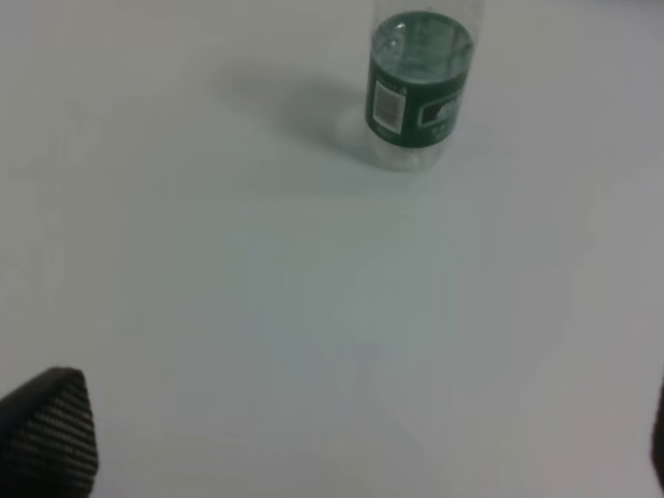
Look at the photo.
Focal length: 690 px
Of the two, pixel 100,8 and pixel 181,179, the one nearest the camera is pixel 181,179.
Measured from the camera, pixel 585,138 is 42.2 cm away.
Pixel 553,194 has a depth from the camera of 39.6 cm.
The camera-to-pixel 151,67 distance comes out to 44.8 cm.
